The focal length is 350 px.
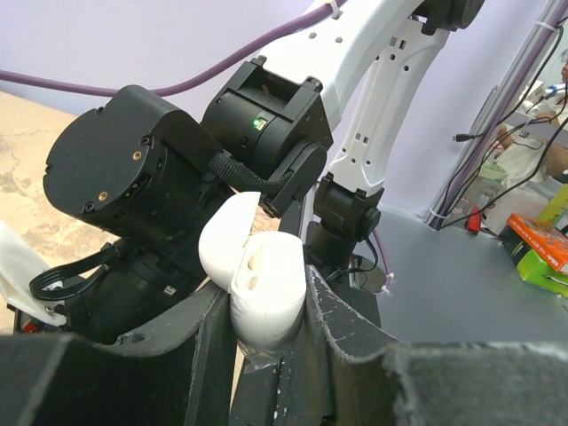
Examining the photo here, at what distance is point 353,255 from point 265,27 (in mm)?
450

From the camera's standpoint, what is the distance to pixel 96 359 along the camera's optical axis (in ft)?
0.12

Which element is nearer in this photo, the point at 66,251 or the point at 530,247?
the point at 66,251

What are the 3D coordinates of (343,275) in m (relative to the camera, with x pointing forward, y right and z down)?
(0.510, 0.080, 0.088)

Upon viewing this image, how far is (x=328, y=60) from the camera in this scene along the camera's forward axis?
0.23m

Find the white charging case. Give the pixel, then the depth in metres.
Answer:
(272, 280), 0.108 metres

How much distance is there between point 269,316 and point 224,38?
68.1 centimetres

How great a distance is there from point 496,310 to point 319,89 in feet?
1.73

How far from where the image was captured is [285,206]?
22.4 centimetres

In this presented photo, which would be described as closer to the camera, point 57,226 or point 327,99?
point 327,99

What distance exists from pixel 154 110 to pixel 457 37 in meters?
0.66

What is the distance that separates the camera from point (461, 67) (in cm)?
64.3

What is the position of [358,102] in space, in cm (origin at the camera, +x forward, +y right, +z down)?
(39.7, 8.0, -13.0)

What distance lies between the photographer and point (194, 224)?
191 mm

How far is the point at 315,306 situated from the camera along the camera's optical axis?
3.79 inches

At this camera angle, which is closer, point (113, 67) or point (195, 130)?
point (195, 130)

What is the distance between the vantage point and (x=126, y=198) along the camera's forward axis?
0.15 m

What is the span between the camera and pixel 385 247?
63.2 cm
